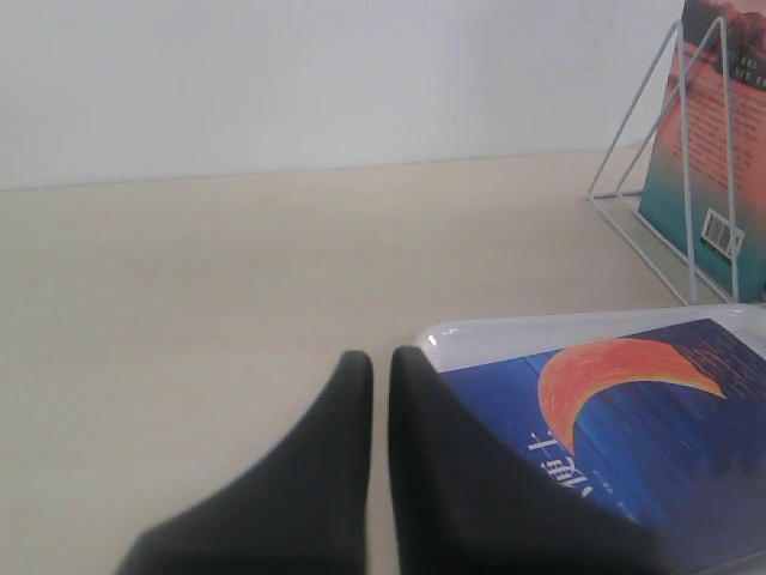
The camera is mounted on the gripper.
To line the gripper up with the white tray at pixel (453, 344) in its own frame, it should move 4.9 centimeters to the right and 12.8 centimeters down.
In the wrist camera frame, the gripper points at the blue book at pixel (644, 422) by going down.
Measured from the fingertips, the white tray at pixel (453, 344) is 29.8 centimeters away.
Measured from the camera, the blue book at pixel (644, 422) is 34.1 centimeters away.
